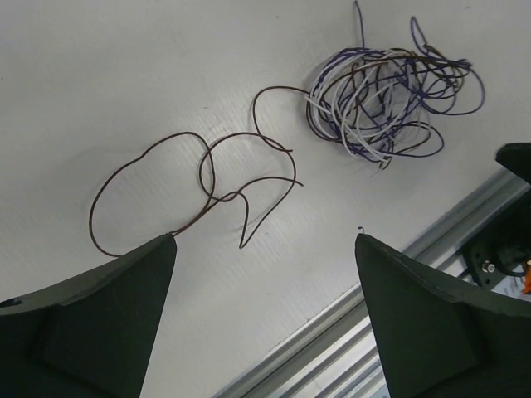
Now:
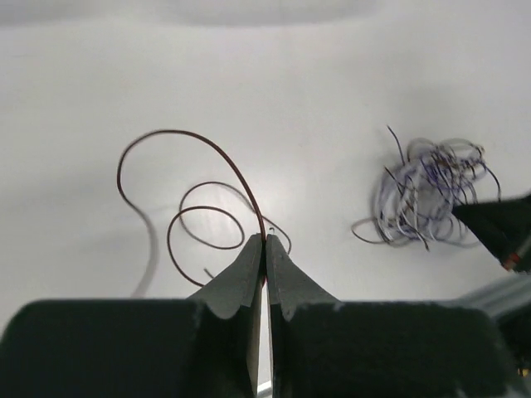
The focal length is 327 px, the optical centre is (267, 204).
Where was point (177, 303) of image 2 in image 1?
on the gripper
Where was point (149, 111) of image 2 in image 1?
out of view
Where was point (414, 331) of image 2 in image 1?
on the gripper
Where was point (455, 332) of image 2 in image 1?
on the gripper
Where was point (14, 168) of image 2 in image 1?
out of view
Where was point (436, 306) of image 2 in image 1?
on the gripper
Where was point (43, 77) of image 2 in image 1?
out of view
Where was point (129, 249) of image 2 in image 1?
hidden
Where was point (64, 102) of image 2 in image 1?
out of view
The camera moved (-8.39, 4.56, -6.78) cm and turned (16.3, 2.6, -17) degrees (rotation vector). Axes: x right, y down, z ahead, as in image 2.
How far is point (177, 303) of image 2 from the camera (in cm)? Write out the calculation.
In image 1: it moves with the camera, so can't triangulate
Depth by eye ≈ 3.3 cm
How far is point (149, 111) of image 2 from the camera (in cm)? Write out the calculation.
In image 1: out of view, so can't triangulate
Depth by eye ≈ 29.1 cm
